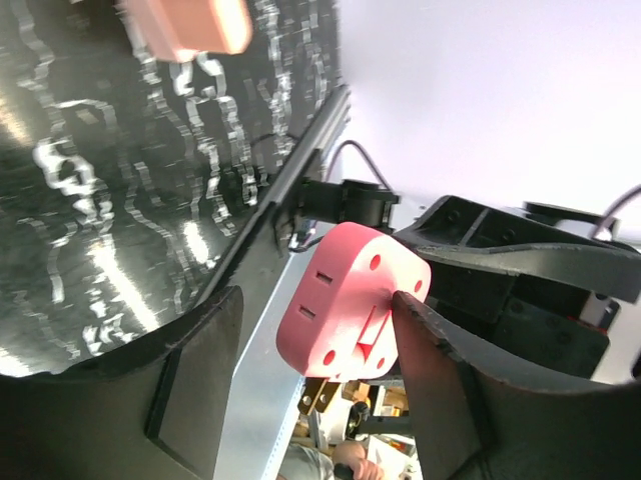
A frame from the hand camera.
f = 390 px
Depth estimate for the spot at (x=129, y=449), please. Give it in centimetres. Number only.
6.4
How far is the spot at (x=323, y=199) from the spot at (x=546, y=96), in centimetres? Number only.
45.2
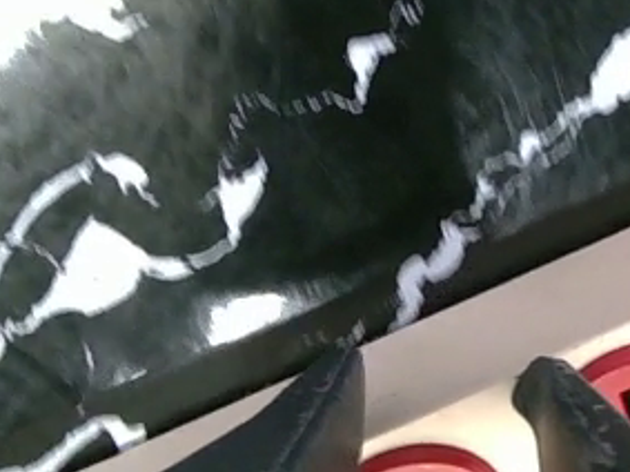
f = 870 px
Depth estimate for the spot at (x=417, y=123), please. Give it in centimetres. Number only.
16.1
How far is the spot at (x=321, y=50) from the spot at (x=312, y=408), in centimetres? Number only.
6.8
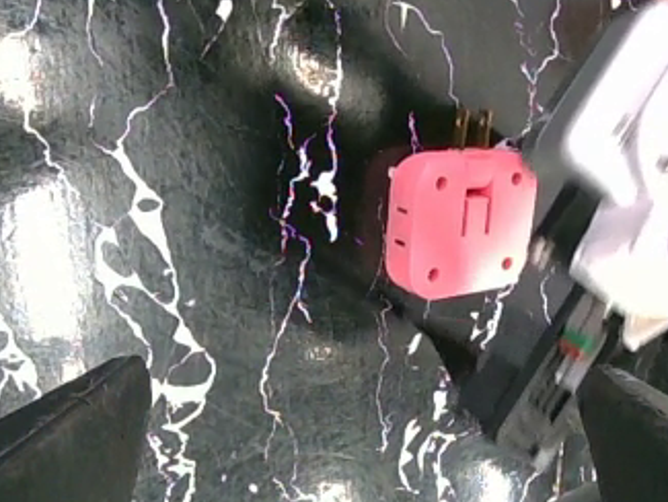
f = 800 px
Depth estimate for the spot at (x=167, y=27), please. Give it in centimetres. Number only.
24.6
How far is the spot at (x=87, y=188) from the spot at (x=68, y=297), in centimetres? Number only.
3.4
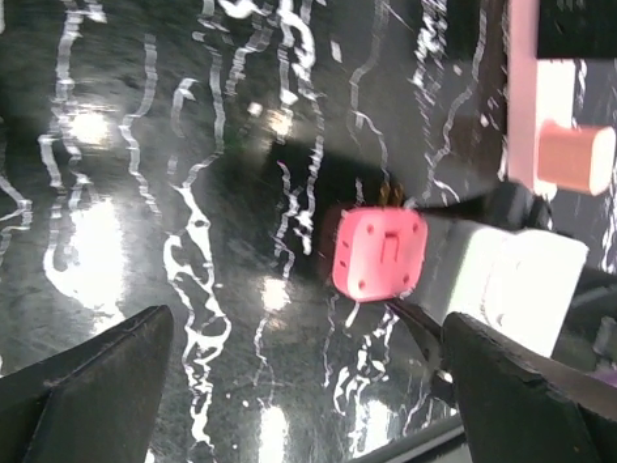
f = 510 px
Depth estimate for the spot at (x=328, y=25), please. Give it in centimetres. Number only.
28.0
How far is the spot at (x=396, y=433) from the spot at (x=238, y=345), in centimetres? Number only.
18.8
